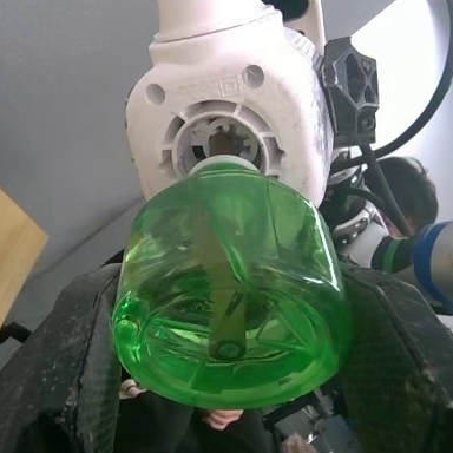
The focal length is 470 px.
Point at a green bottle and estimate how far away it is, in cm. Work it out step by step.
Location: (232, 320)
Endpoints: (120, 293), (338, 273)
Size in pixels = √((338 − 120)² + (293 − 273)²) = 219 px
Actual size ≈ 3.6 cm
Depth = focal length × actual size / size in pixels = 470 × 3.6 / 219 = 7.7 cm
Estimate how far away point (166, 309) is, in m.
0.078
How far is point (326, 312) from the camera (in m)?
0.076
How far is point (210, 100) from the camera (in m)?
0.120
